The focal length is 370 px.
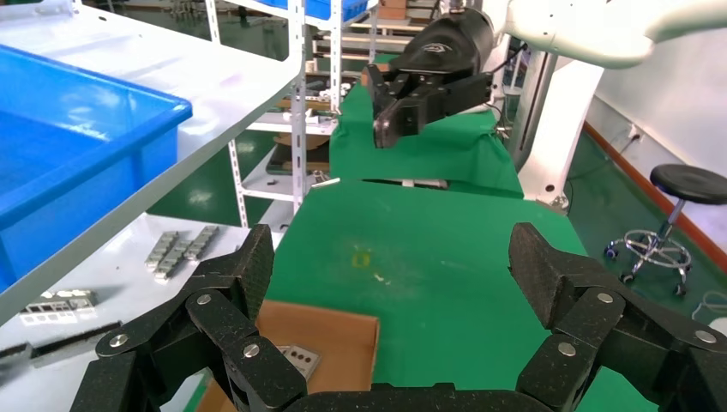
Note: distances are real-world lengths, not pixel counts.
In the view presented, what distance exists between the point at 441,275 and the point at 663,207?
2.62 meters

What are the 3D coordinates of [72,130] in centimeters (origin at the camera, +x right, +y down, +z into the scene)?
(-32.2, -8.8, 40.7)

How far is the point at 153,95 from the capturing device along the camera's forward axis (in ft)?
1.24

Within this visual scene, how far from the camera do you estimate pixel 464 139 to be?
135.0 cm

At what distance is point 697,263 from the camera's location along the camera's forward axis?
2098 mm

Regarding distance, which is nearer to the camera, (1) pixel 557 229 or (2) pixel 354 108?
(1) pixel 557 229

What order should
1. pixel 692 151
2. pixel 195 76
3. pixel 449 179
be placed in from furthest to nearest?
1. pixel 692 151
2. pixel 449 179
3. pixel 195 76

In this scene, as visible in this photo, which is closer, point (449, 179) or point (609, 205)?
point (449, 179)

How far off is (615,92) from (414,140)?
8.866ft

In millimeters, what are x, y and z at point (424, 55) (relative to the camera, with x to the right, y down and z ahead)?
(57, -146, 351)

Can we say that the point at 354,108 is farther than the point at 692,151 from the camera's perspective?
No

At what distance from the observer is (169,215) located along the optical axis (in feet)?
6.84

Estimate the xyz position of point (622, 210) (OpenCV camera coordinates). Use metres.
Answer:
(1.730, 0.000, 2.477)

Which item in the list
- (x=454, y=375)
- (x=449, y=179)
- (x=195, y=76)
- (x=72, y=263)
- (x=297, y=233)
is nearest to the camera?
(x=72, y=263)

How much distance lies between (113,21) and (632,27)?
903 millimetres

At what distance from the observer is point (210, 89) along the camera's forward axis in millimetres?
590

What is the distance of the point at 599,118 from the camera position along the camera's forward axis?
3.32 m

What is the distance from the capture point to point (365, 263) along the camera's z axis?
2.247 ft

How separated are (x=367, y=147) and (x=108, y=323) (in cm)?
96.5

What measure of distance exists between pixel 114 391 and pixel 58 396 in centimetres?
69.4

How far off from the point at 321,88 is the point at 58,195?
5.054 ft

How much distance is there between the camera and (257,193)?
5.628 feet

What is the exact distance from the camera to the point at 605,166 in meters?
3.04
